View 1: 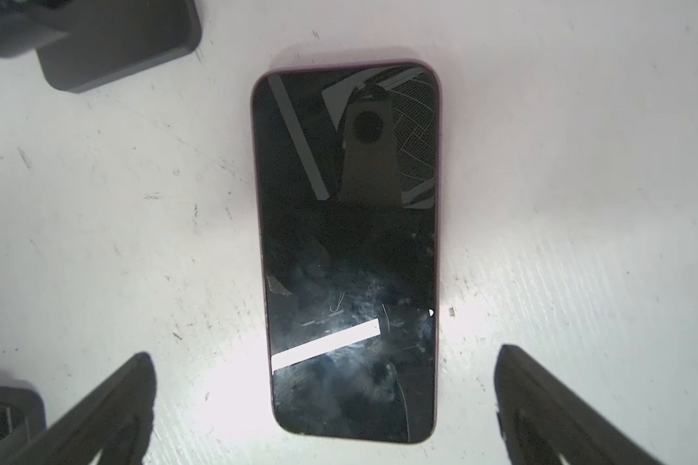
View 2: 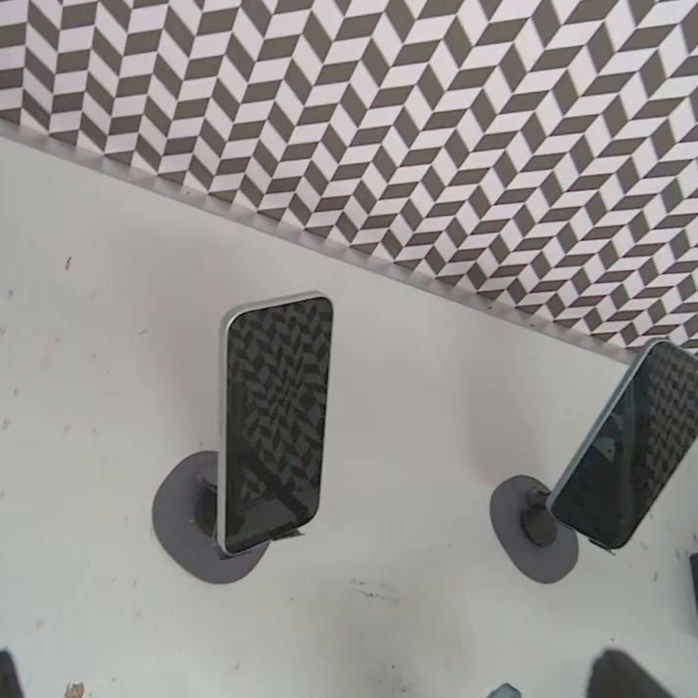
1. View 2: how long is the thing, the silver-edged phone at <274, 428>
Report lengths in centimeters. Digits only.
14.8
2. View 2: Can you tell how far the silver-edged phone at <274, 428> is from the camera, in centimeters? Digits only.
37.6
